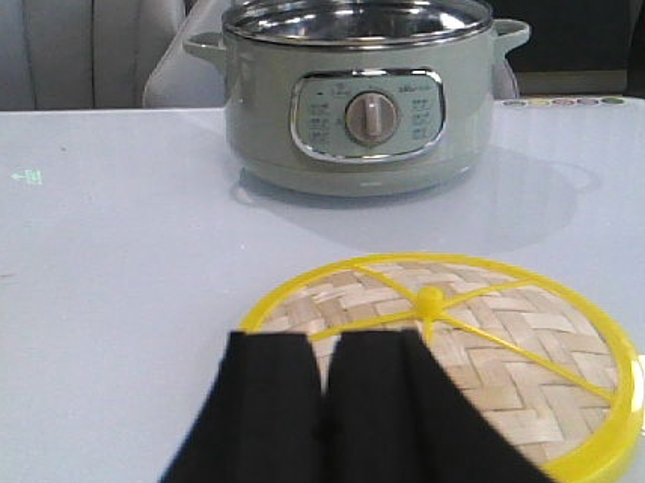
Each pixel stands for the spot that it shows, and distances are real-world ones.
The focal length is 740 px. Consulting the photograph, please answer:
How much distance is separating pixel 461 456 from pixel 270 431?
23 mm

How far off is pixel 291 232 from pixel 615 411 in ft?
0.95

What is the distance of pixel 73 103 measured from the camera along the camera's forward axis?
152.7cm

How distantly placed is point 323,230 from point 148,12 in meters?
0.94

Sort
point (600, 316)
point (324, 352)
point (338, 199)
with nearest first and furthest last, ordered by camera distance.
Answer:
point (324, 352)
point (600, 316)
point (338, 199)

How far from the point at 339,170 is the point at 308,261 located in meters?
0.09

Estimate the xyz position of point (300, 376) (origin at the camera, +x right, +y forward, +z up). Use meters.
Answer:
(-0.003, 0.102, -0.018)

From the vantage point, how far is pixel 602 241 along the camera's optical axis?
560mm

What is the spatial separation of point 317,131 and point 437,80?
102 mm

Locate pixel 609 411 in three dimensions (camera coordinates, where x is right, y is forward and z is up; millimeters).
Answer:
(136, 363, -80)

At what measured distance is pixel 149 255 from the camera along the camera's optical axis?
1.833 feet

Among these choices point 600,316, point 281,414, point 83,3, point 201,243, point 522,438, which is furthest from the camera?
point 83,3

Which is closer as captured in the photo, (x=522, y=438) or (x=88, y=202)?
(x=522, y=438)

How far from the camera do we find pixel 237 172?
2.294 ft

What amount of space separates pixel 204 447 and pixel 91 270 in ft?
1.57

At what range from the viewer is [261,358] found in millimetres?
106

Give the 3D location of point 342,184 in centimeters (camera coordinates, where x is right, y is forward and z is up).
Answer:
(1.6, 59.6, 4.6)

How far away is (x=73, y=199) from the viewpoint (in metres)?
0.66

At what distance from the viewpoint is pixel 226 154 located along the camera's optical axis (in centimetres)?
74.5

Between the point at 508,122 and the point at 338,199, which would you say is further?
the point at 508,122

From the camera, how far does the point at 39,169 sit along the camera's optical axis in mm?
720

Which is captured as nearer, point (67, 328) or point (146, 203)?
point (67, 328)

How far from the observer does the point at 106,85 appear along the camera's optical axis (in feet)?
4.84
